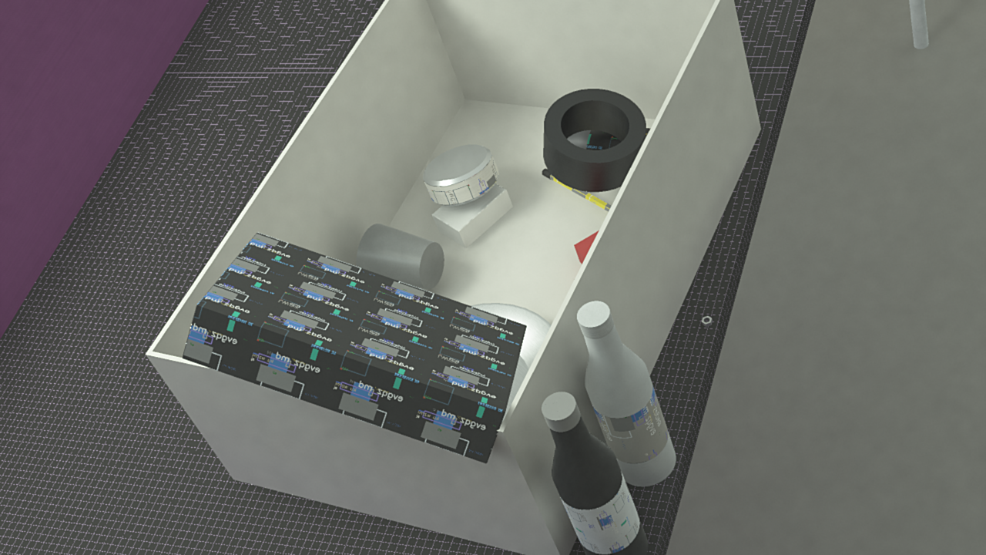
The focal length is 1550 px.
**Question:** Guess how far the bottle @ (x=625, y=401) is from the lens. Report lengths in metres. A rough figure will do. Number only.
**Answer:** 1.4

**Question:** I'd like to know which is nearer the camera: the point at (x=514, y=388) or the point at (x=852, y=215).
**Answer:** point at (x=514, y=388)

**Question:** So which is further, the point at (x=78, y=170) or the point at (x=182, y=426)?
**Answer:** point at (x=78, y=170)

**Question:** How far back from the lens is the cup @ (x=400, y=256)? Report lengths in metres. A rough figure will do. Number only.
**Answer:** 1.7

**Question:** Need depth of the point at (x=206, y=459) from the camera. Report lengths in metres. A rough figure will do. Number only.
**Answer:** 1.7

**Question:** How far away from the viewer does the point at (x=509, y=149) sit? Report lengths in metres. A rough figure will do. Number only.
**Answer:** 1.9

